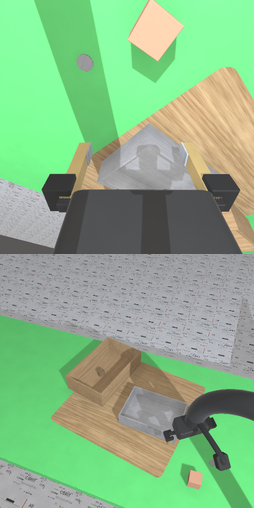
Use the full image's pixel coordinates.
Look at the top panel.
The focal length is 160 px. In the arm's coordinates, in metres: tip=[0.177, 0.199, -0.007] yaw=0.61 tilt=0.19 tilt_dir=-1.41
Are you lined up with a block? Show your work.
Block: pixel (154, 30)
Spot straight below the gripper: (137, 109)
Gap right in the picture ≈ 0.011 m
Gap up in the picture ≈ 0.114 m
Picture right, in the arm's axes = (cos(yaw), sin(yaw)) = (cos(0.61), sin(0.61)) = (0.820, 0.573)
Picture up, in the arm's axes = (-sin(yaw), cos(yaw)) = (-0.573, 0.820)
Move = gap right × picture right + gap up × picture up = 0.011 × (0.820, 0.573) + 0.114 × (-0.573, 0.820) = (-0.056, 0.100) m
New position = tip + move = (0.177, 0.199) + (-0.056, 0.100) = (0.121, 0.299) m
Distance to move = √((-0.056)² + 0.100²) = 0.115 m
Lined up (within 0.02 m)? 0.115 ≥ 0.02, so no
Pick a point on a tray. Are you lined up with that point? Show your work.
Tray: pixel (146, 164)
Spot straight below the gripper: (137, 109)
Gap right in the picture ≈ 0.023 m
Gap up in the picture ≈ -0.130 m
Picture right, in the arm's axes = (cos(yaw), sin(yaw)) = (cos(0.61), sin(0.61)) = (0.820, 0.573)
Picture up, in the arm's axes = (-sin(yaw), cos(yaw)) = (-0.573, 0.820)
Move = gap right × picture right + gap up × picture up = 0.023 × (0.820, 0.573) + (-0.130) × (-0.573, 0.820) = (0.093, -0.093) m
New position = tip + move = (0.177, 0.199) + (0.093, -0.093) = (0.270, 0.106) m
Distance to move = √(0.093² + (-0.093)²) = 0.132 m
Lined up (within 0.02 m)? 0.132 ≥ 0.02, so no
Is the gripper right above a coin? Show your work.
Coin: pixel (84, 62)
Spot straight below the gripper: (137, 109)
Gap right in the picture ≈ -0.071 m
Gap up in the picture ≈ 0.071 m
Picture right, in the arm's axes = (cos(yaw), sin(yaw)) = (cos(0.61), sin(0.61)) = (0.820, 0.573)
Picture up, in the arm's axes = (-sin(yaw), cos(yaw)) = (-0.573, 0.820)
Move = gap right × picture right + gap up × picture up = -0.071 × (0.820, 0.573) + 0.071 × (-0.573, 0.820) = (-0.099, 0.018) m
New position = tip + move = (0.177, 0.199) + (-0.099, 0.018) = (0.078, 0.217) m
Distance to move = √((-0.099)² + 0.018²) = 0.101 m
Lined up (within 0.02 m)? 0.101 ≥ 0.02, so no
